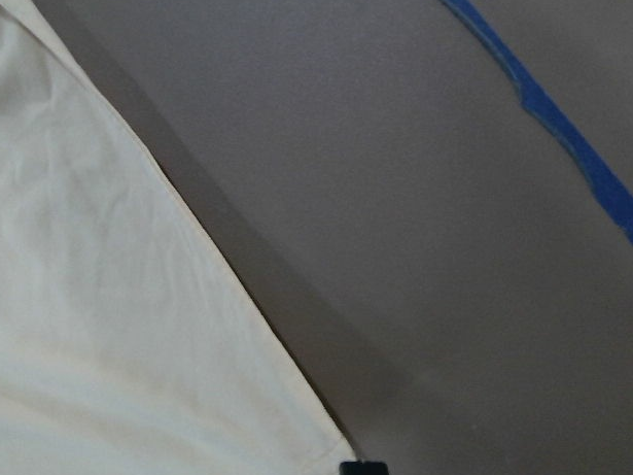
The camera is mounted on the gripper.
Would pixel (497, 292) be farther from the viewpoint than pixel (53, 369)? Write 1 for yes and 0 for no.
0
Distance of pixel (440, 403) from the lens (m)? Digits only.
0.182
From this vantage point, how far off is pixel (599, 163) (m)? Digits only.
0.171
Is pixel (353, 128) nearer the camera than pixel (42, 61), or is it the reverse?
pixel (353, 128)
